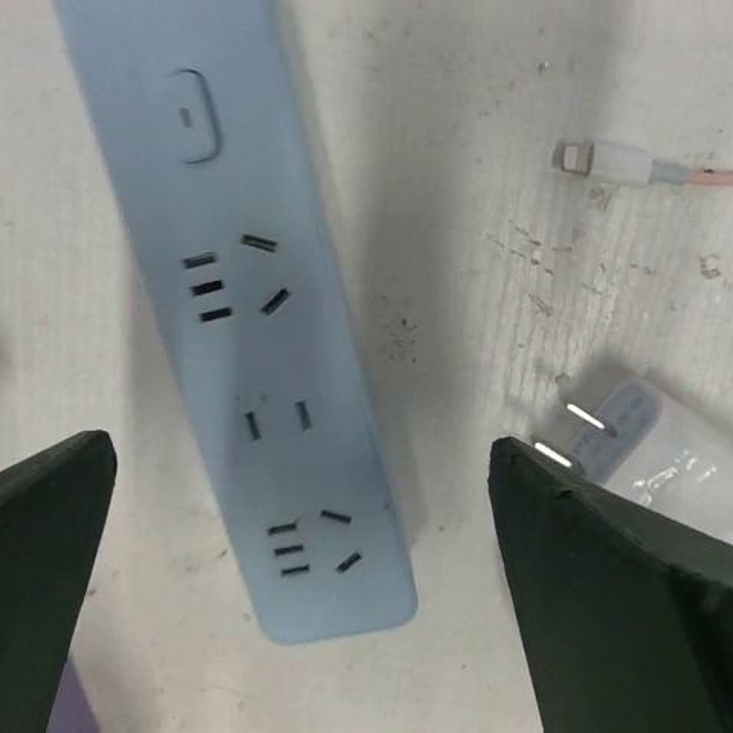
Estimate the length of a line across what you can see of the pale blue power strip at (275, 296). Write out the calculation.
Actual span ≈ 4.3 cm
Opposite edges: (162, 332), (340, 277)
Span in pixels = √((340 - 162)² + (332 - 277)²) = 186 px
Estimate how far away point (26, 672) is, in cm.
10.9
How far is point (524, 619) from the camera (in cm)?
12.5
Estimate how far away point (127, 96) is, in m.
0.139
